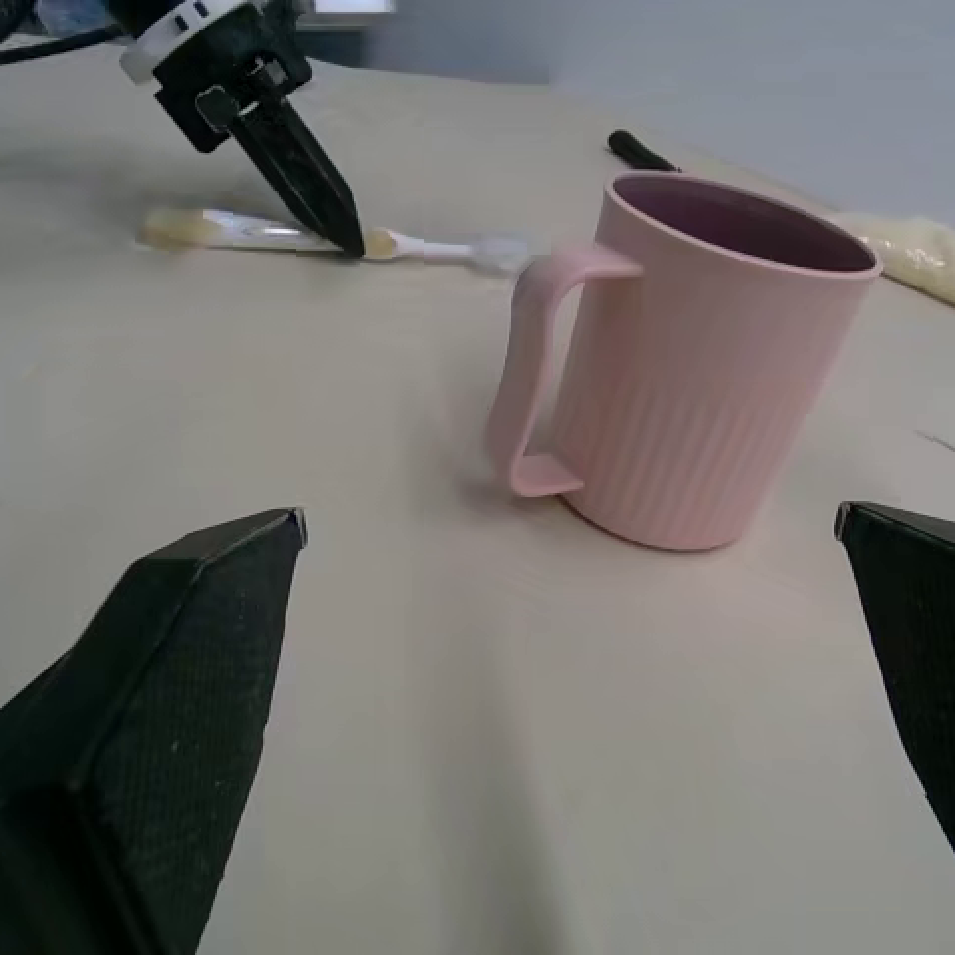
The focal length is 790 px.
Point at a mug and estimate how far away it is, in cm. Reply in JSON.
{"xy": [721, 297], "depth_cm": 19.4}
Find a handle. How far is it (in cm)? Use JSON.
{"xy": [536, 476], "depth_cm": 23.5}
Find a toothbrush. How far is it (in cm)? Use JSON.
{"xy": [168, 227], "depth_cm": 35.1}
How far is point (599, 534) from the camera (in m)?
0.243
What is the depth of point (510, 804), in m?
0.162
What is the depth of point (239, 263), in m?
0.350
